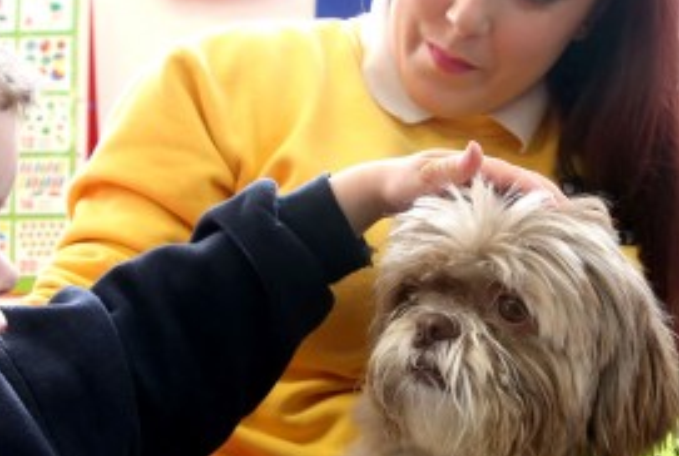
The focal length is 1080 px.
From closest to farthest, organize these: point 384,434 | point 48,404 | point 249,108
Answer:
point 48,404 → point 384,434 → point 249,108

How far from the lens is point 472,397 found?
1244 millimetres

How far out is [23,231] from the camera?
8.77 ft

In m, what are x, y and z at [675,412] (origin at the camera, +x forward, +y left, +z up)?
(1.31, -0.41, -0.23)

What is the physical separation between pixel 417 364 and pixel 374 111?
1.68 feet

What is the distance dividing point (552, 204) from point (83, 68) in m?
1.64

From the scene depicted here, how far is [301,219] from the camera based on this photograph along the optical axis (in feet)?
4.37

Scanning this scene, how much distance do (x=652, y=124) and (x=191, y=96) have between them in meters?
0.72

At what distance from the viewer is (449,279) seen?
52.8 inches

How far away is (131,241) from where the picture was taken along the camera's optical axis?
1549mm

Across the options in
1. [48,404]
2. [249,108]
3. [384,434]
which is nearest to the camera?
[48,404]

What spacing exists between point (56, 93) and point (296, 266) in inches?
62.1

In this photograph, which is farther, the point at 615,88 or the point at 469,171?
the point at 615,88

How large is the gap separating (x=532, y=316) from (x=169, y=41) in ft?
5.54

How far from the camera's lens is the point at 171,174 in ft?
5.21

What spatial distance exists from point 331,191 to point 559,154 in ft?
1.76

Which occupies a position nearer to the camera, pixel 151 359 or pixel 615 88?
pixel 151 359

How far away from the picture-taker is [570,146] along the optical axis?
5.73 feet

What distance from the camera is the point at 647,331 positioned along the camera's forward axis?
4.33 feet

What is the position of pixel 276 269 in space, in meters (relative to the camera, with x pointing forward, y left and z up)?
(1.29, 0.07, -0.05)

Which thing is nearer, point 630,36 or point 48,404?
point 48,404

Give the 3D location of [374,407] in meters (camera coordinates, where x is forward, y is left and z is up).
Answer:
(1.36, -0.04, -0.23)

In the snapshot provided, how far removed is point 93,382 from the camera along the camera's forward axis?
117cm
